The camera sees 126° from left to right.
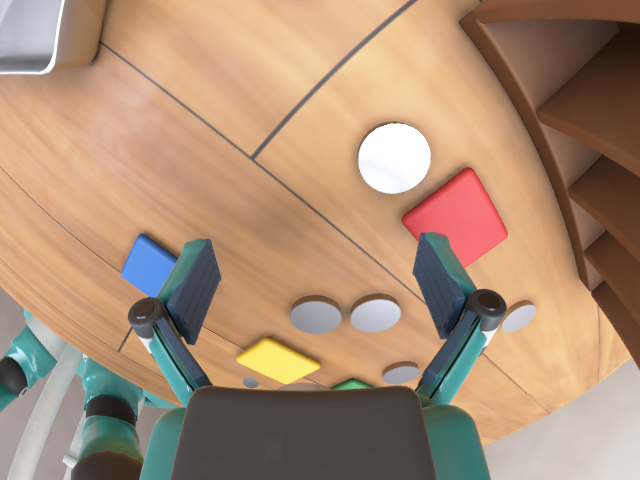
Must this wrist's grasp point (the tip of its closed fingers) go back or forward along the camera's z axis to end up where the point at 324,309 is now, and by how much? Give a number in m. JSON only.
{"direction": "forward", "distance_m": 0.057}

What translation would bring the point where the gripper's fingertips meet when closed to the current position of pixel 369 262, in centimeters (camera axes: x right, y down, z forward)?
(3.3, 0.7, 4.2)

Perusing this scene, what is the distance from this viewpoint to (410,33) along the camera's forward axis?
104mm

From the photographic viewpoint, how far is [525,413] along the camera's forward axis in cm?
40.1

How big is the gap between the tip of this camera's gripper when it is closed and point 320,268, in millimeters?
46

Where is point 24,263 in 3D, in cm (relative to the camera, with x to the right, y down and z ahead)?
(-30.1, 2.4, 18.7)

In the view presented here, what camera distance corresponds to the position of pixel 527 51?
8.6cm

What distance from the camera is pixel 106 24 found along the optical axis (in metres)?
0.09

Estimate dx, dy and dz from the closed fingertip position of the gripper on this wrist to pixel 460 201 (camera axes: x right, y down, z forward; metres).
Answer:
(0.078, -0.028, 0.008)

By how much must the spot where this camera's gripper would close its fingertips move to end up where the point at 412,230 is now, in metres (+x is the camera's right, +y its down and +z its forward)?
(0.053, -0.013, 0.019)

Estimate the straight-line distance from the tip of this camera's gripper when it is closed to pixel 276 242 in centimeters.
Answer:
4.1

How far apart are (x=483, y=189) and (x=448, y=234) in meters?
0.03

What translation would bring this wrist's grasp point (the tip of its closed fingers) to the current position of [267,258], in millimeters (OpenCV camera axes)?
(-30, 4, 40)

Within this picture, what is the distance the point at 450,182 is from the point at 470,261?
5.8cm

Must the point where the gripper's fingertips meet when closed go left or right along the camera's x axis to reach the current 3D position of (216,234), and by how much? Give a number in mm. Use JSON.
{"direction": "left", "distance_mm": 60}

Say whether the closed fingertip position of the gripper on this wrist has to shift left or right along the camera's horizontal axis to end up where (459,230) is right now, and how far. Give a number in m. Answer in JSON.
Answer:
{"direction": "right", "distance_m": 0.082}

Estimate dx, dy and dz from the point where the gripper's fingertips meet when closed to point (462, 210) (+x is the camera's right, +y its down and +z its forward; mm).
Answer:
(80, -24, 11)

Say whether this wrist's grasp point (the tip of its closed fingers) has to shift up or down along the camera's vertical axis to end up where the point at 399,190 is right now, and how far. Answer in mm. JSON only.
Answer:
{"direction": "up", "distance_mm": 33}

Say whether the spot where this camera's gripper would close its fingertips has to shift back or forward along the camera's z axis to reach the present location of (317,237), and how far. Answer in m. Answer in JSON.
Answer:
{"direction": "forward", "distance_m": 0.031}

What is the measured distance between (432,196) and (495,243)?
0.06 metres
